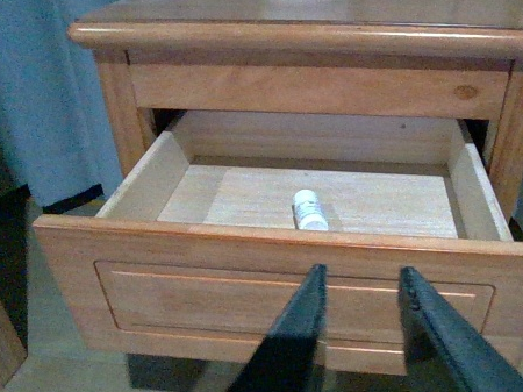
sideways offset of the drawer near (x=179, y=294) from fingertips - 12 cm left.
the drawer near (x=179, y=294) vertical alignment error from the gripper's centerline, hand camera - 18 cm down.
